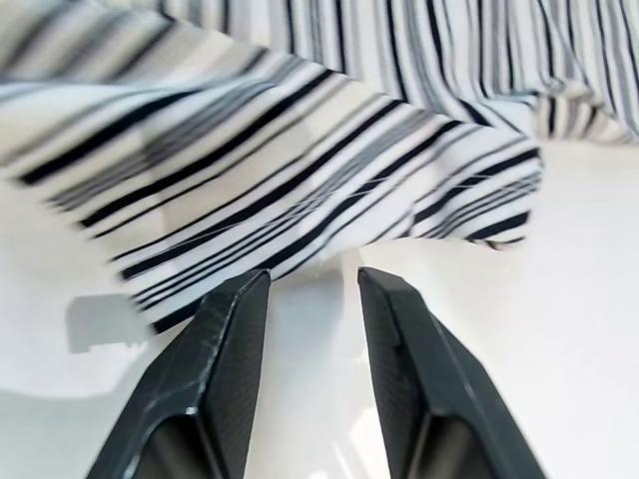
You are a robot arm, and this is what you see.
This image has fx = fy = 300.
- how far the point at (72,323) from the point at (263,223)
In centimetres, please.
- roughly 6 centimetres
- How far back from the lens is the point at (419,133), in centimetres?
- roughly 11 centimetres
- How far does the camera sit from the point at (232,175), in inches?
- roughly 4 inches
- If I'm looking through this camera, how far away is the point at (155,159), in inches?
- roughly 3 inches
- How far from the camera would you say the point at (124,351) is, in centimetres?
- roughly 9 centimetres
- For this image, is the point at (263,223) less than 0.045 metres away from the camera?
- no
